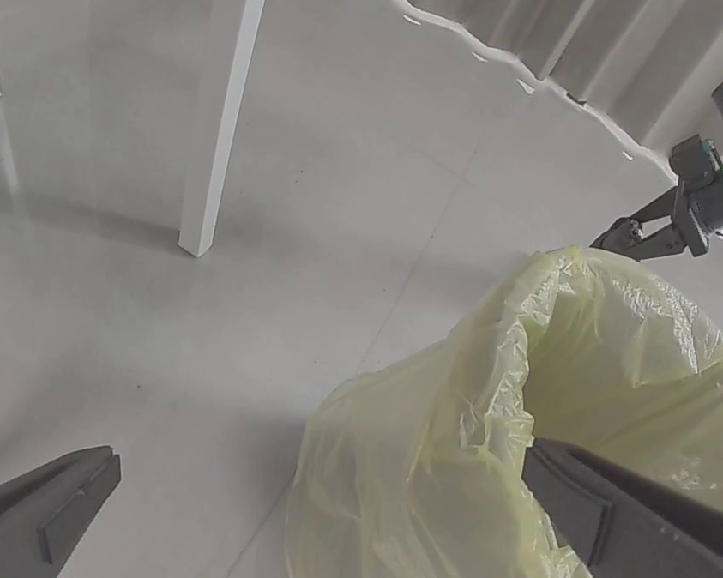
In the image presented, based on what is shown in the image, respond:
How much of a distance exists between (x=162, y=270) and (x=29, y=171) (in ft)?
0.667

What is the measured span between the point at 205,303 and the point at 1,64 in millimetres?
503

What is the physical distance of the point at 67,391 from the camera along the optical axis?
0.305 metres

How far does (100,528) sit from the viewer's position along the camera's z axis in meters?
0.268

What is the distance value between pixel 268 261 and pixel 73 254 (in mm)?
198

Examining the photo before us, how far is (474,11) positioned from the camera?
1149 millimetres

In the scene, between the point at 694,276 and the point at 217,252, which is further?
the point at 694,276

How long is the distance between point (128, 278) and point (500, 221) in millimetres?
530

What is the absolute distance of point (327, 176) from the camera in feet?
1.900

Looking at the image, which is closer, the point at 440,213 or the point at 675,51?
the point at 440,213

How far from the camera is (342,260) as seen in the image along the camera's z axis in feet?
1.643

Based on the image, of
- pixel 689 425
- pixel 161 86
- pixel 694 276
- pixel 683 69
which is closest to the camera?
pixel 689 425

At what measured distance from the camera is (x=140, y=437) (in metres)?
0.313

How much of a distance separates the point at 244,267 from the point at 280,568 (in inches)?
10.99

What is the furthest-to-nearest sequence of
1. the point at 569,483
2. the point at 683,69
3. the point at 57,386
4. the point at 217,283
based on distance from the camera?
the point at 683,69
the point at 217,283
the point at 57,386
the point at 569,483

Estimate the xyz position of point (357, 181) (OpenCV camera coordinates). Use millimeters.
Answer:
(-4, -146, 596)

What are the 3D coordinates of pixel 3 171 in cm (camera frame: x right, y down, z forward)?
(-39.0, -12.1, 38.2)

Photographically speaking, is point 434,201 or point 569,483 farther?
point 434,201

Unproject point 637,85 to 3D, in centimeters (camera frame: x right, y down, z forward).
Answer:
(82.7, -56.9, 112.0)

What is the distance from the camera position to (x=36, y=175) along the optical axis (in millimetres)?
398

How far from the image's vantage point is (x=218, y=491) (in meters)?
0.316

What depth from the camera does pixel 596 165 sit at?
991 millimetres

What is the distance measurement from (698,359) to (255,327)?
1.154 feet
